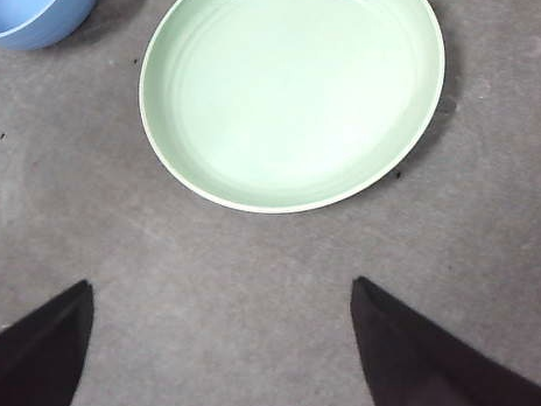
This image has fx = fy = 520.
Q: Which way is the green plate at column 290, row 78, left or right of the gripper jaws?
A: Right
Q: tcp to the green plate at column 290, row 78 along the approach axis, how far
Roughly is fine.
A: 259 mm
